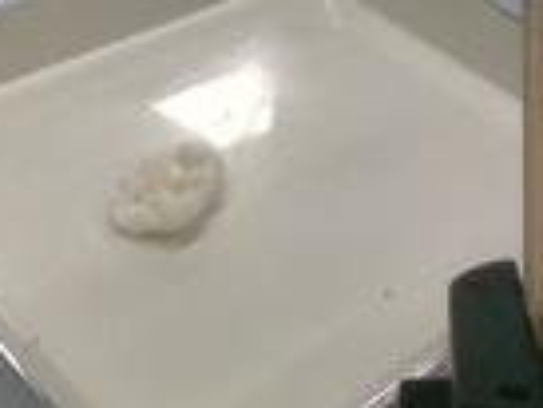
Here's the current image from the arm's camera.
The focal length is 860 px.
1. Camera distance of point <200, 382>?
Around 6.5 inches.
2. Point <239, 53> or point <97, 350>, farther from camera?
Point <239, 53> is further away.
3. How far is point <374, 17> from point <239, 53>?
I get 1.7 inches.
4. Can you tell how far point <350, 1> is from the camera?
Around 10.4 inches.
5. Could you estimate how much farther point <13, 5> is from the camera than point <307, 394>?
By about 2.8 inches.
